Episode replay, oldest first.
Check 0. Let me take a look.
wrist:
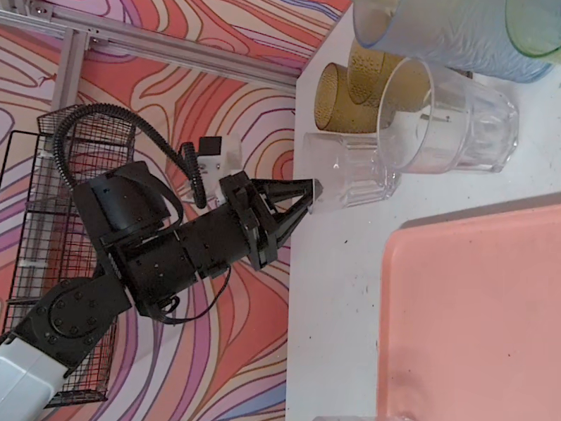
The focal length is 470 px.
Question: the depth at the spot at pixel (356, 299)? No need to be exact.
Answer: ~0.60 m

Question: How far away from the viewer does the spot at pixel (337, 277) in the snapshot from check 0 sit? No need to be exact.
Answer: ~0.66 m

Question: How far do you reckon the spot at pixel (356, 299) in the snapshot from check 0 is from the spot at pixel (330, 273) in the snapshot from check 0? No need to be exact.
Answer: ~0.10 m

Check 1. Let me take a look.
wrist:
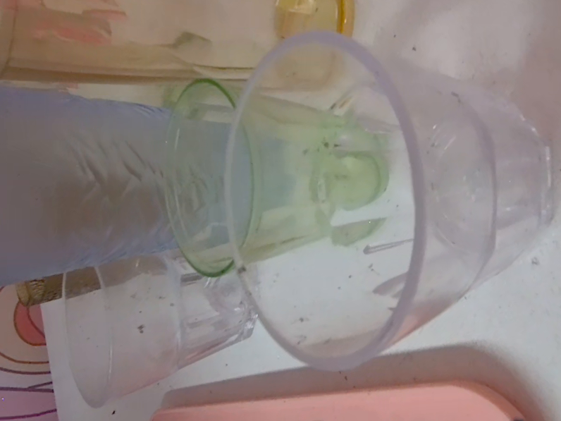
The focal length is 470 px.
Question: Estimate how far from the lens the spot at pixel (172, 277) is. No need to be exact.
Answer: ~0.29 m

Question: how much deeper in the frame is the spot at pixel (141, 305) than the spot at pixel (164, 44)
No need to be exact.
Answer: ~0.09 m

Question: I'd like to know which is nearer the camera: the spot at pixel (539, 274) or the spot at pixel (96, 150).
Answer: the spot at pixel (539, 274)

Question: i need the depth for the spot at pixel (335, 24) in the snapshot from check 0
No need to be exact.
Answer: ~0.83 m

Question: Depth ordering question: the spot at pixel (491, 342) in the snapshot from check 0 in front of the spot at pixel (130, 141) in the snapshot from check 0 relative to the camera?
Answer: yes

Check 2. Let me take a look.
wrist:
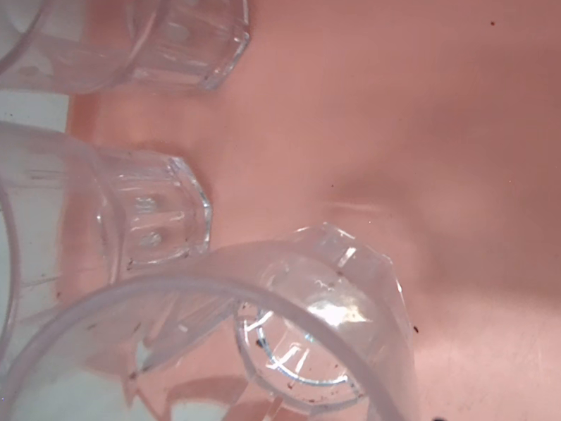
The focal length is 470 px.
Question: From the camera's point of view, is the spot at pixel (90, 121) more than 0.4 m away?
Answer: no

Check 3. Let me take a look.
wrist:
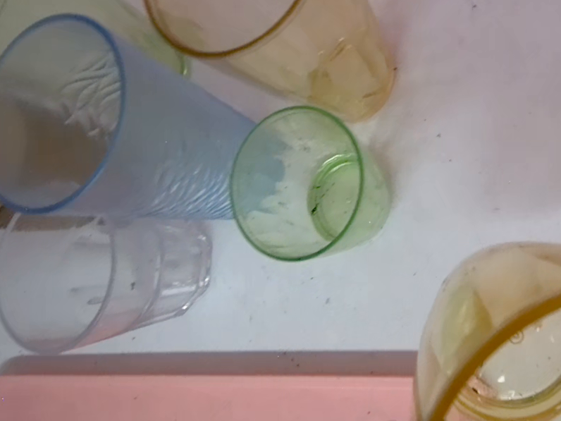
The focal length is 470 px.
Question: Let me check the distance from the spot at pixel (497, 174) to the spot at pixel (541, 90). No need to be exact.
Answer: ~0.05 m

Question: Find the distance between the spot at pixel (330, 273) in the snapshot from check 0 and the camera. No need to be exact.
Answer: ~0.69 m

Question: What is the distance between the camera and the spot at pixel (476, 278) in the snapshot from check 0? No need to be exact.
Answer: ~0.37 m

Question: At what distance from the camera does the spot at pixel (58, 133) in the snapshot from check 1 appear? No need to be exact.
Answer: ~0.23 m

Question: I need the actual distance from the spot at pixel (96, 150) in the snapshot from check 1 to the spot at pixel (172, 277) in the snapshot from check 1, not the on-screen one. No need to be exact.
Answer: ~0.09 m

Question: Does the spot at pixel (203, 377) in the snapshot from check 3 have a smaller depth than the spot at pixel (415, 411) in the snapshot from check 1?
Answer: no

